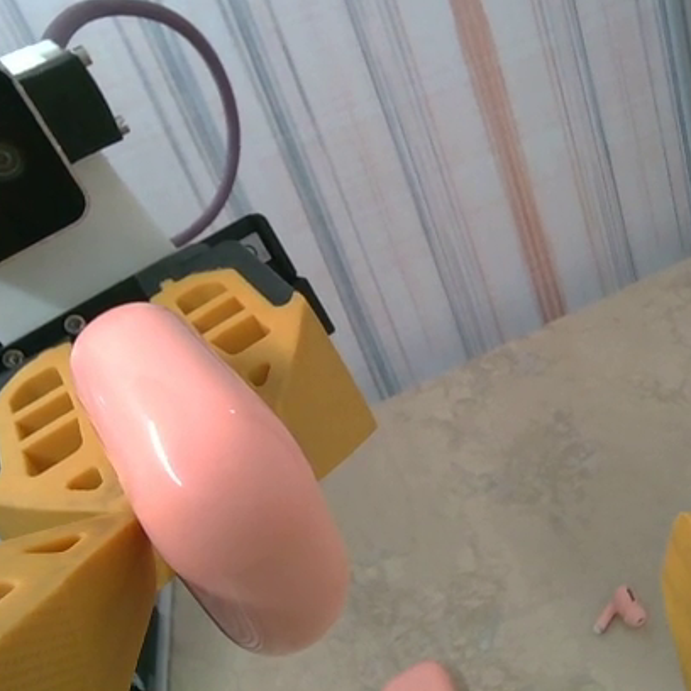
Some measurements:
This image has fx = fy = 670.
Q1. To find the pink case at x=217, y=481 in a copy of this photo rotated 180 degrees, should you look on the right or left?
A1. right

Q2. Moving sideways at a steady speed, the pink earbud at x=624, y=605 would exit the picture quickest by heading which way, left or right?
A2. right

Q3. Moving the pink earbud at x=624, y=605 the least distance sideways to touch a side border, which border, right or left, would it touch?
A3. right

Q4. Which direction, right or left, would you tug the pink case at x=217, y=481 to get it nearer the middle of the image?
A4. right

